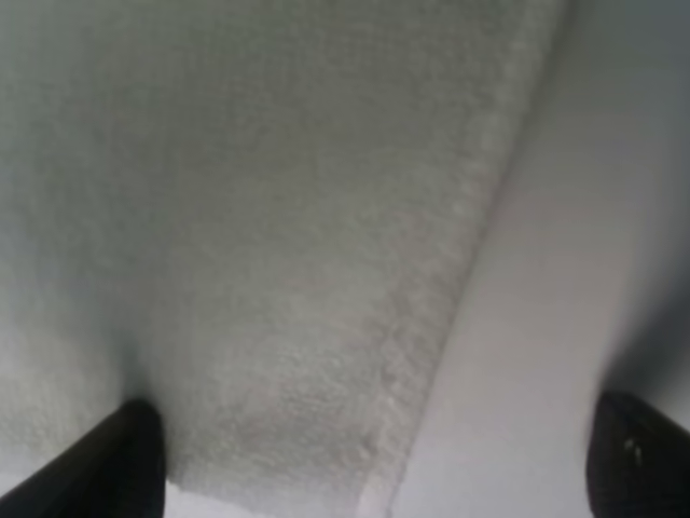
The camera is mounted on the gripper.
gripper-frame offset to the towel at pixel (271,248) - Left by 0.017 meters, up by 0.036 meters, back by 0.001 meters
